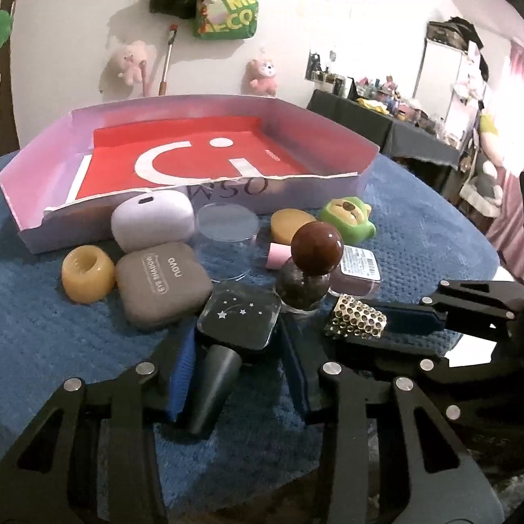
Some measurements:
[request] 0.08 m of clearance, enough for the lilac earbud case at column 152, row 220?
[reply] yep
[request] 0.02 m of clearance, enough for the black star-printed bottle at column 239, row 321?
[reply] nope
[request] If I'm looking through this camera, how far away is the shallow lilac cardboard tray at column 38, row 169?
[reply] 15.4 cm
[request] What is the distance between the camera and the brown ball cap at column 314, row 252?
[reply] 11.0 cm
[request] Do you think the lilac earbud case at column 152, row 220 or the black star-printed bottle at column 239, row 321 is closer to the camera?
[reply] the black star-printed bottle
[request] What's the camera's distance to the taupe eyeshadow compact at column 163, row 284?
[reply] 12.3 cm
